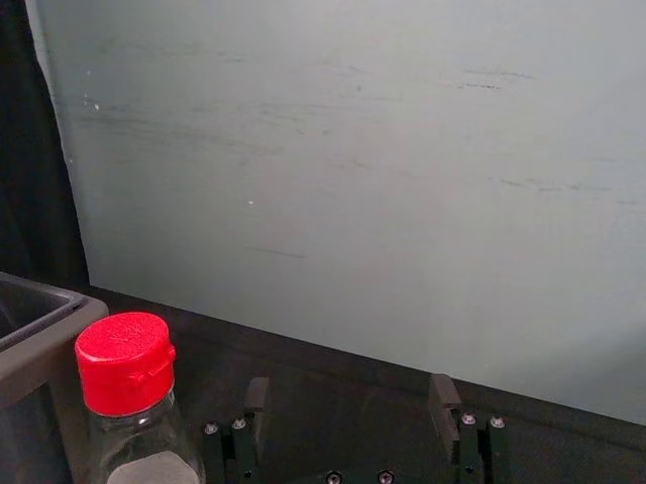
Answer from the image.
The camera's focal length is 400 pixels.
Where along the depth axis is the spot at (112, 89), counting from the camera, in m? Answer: The depth is 0.723 metres.
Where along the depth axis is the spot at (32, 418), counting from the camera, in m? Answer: The depth is 0.152 metres.
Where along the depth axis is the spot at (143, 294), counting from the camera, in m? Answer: The depth is 0.881 metres.
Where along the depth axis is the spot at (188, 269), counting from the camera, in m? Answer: The depth is 0.819 metres.
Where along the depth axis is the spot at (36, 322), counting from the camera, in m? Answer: The depth is 0.149 metres.
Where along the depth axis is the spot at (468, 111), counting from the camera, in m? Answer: The depth is 0.563 metres.
